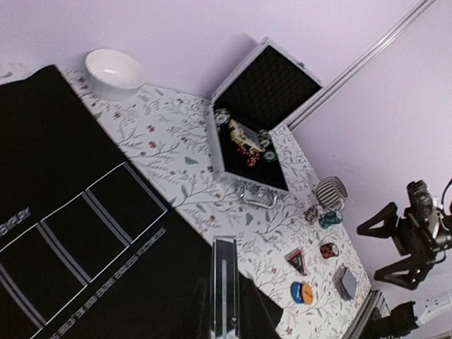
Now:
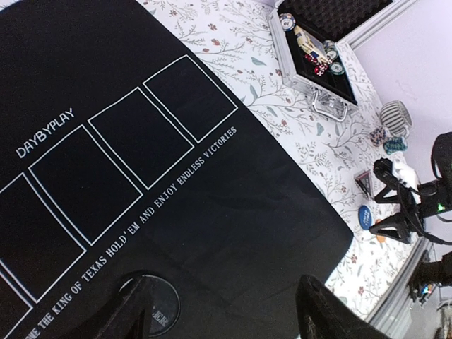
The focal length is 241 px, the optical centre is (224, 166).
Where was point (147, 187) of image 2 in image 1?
[90, 280]
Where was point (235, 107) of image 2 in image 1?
[164, 210]
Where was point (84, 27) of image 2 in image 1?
[39, 130]
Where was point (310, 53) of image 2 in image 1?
[242, 145]
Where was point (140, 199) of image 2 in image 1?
[84, 290]
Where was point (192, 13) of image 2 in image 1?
[134, 114]
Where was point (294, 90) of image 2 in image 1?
[225, 184]
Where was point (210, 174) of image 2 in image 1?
[142, 269]
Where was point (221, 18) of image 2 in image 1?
[160, 118]
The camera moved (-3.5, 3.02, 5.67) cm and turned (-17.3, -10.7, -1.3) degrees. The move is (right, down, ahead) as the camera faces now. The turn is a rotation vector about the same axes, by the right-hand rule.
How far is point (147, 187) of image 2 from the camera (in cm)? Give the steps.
In image 1: (90, 280)
Lens distortion: too large to triangulate
Estimated depth ≈ 22.5 cm
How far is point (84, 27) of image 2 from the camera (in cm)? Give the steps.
In image 1: (39, 130)
Lens distortion: too large to triangulate
Estimated depth ≈ 23.5 cm
